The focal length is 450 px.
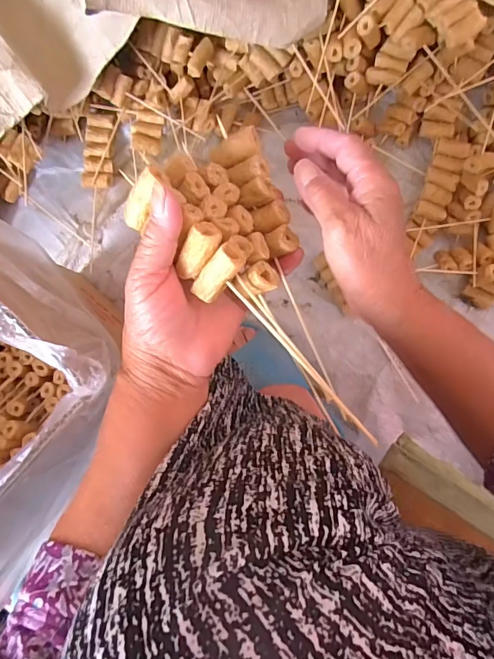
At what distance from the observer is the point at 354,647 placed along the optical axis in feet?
0.486

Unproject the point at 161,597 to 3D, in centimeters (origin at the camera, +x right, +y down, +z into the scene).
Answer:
(-2.8, 8.8, 14.6)

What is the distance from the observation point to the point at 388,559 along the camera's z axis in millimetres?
185

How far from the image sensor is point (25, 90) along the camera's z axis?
482 mm

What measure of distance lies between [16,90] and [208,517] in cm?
51.3

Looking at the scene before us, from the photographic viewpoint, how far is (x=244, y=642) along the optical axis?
134 millimetres

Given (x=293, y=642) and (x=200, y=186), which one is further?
(x=200, y=186)

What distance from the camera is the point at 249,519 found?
0.171 metres

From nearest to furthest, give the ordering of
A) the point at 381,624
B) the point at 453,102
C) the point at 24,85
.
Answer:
the point at 381,624 → the point at 24,85 → the point at 453,102

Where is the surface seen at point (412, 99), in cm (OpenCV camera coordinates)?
(20.6, -28.6, 55.5)

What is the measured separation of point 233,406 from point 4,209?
0.495 m

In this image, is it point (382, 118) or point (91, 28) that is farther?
point (382, 118)

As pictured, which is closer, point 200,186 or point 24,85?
point 200,186

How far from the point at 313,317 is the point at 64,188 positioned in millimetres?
392

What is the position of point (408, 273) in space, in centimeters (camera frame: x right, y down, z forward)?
(10.2, -3.5, 28.1)

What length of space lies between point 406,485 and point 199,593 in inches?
15.47

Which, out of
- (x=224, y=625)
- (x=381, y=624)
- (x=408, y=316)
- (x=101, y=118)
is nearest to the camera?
(x=224, y=625)

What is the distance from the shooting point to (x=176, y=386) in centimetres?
28.9

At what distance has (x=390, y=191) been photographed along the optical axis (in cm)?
28.0

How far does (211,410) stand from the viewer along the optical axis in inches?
12.12

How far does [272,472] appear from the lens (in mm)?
203

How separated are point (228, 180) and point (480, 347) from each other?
19.9 centimetres

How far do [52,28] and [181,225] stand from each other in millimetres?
446
